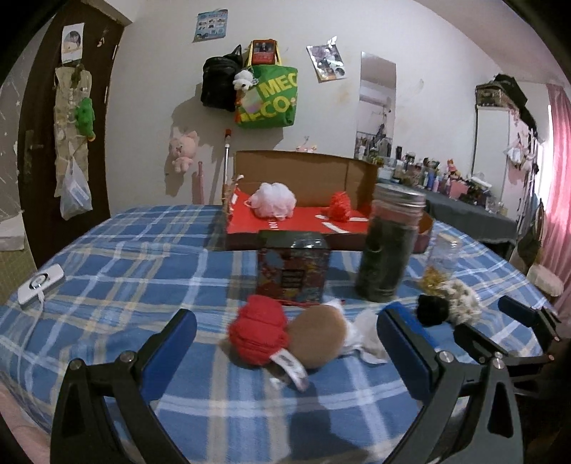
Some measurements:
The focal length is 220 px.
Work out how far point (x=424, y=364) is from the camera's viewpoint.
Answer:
About 0.061 metres.
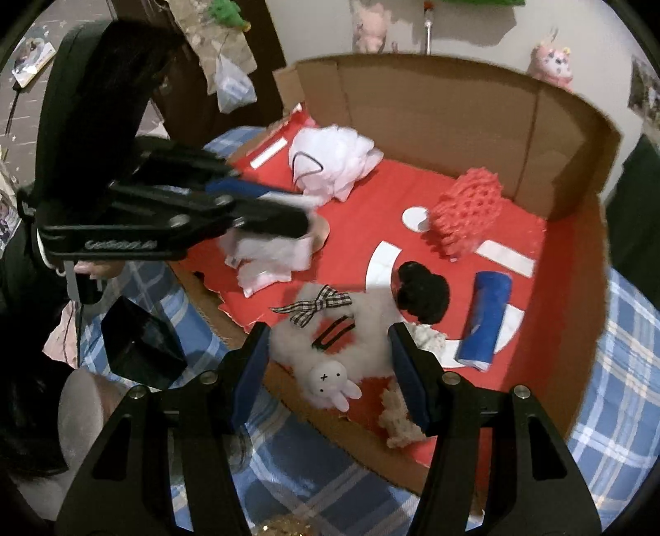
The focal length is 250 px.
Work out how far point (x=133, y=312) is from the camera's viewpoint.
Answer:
About 0.176 metres.
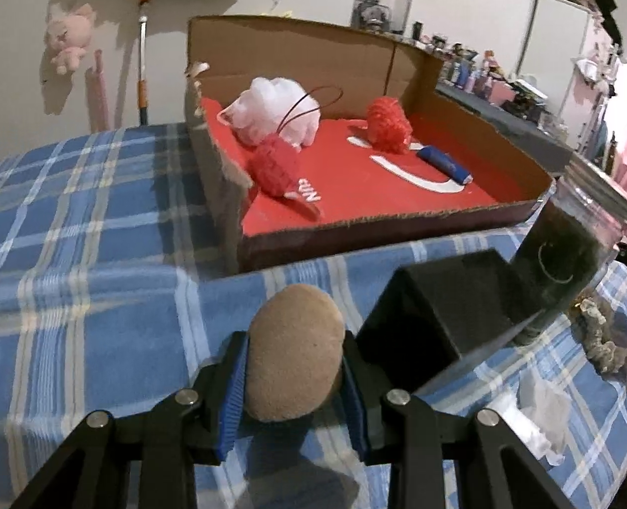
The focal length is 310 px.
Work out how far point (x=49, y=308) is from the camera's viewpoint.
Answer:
About 0.123 metres.
